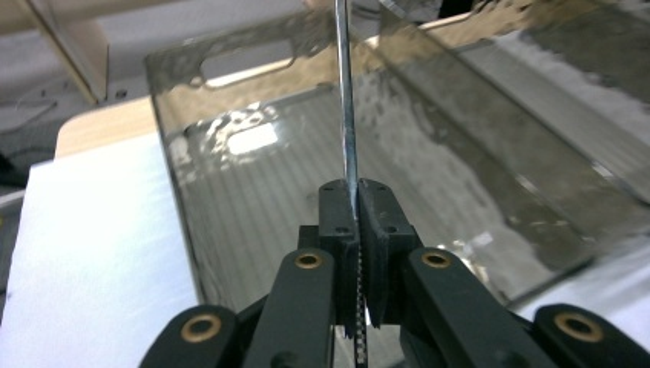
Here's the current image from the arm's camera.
Comparing the spot at 233,131 and the spot at 456,172, the smaller distance from the camera belongs to the spot at 456,172.
From the camera's viewpoint, the farther of the spot at 177,69 and the spot at 486,19 is the spot at 486,19.
The spot at 242,189 lies at roughly 25.7 cm from the camera.
The spot at 135,224 lies at roughly 24.2 cm from the camera.
The real-world distance between the spot at 177,69 and the spot at 486,19 is approximately 32.4 cm.
The distance from the camera to the spot at 393,181 is 25.3 cm.
